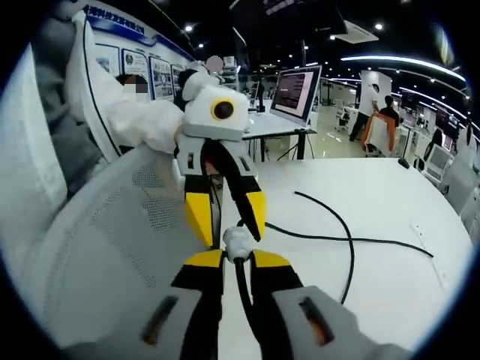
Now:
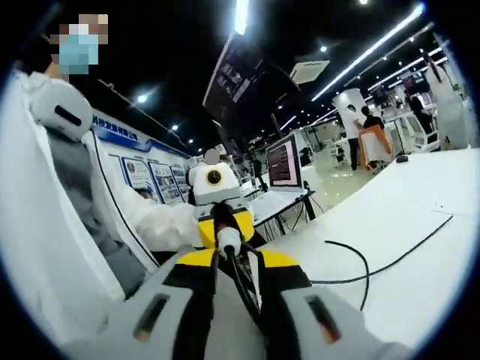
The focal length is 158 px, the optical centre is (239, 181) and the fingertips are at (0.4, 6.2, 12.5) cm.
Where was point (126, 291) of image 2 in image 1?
[67, 178]
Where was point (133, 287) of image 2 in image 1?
[75, 172]
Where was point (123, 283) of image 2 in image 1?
[66, 168]
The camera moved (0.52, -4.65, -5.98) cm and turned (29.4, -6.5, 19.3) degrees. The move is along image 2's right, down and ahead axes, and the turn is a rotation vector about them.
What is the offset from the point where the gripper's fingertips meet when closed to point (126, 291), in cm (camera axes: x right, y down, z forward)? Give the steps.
Match in image 1: (67, 178)
Lens distortion: too large to triangulate
Depth ≈ 14.6 cm
Right of the camera ≈ -17.0 cm
Down from the camera ≈ 16.5 cm
Offset = (right, down, depth) − fingertips = (-17.0, 16.5, 14.6) − (0.4, 6.2, 12.5) = (-17.4, 10.3, 2.1) cm
If I closed now, would that point be between the fingertips? no
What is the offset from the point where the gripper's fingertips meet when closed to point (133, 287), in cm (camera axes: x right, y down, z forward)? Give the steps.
Match in image 1: (75, 172)
Lens distortion: too large to triangulate
Depth ≈ 16.5 cm
Right of the camera ≈ -16.9 cm
Down from the camera ≈ 16.9 cm
Offset = (right, down, depth) − fingertips = (-16.9, 16.9, 16.5) − (0.4, 6.2, 12.5) = (-17.3, 10.7, 4.0) cm
If I closed now, would that point be between the fingertips? no
